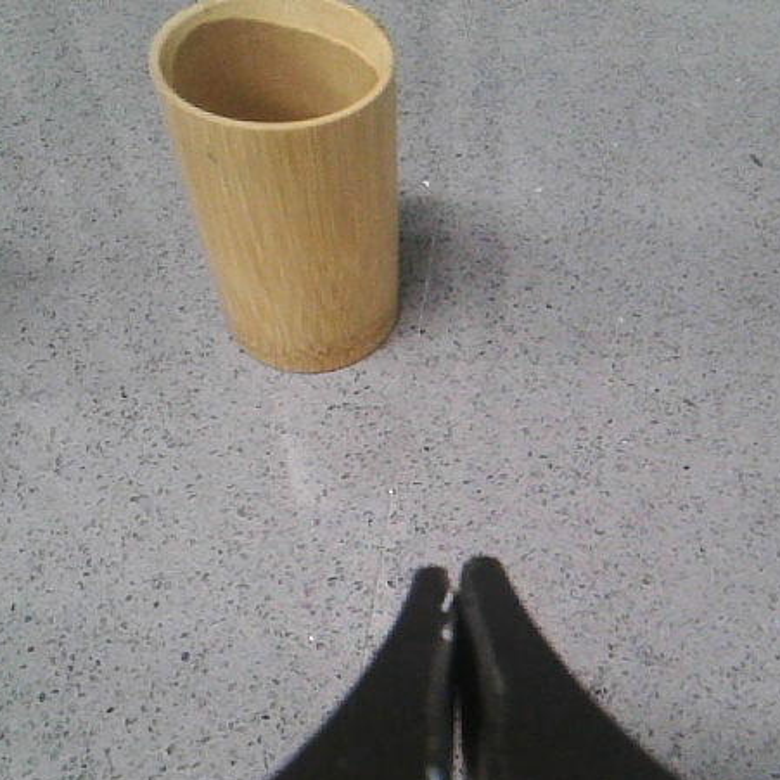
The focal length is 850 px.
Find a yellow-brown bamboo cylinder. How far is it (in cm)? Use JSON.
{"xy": [275, 87], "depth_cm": 32.6}
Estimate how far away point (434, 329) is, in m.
0.390
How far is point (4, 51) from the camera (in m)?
0.492
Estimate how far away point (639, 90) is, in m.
0.502
